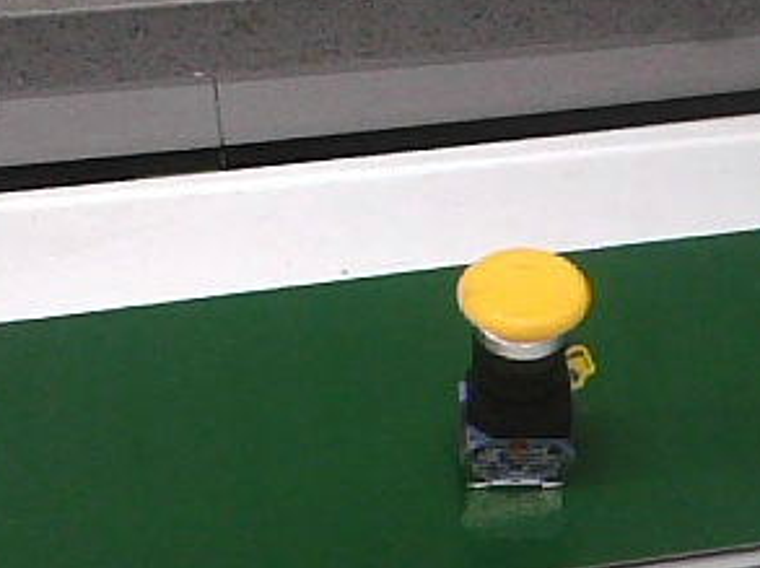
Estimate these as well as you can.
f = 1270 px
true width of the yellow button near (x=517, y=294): 3.8 centimetres
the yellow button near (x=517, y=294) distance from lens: 37.7 centimetres
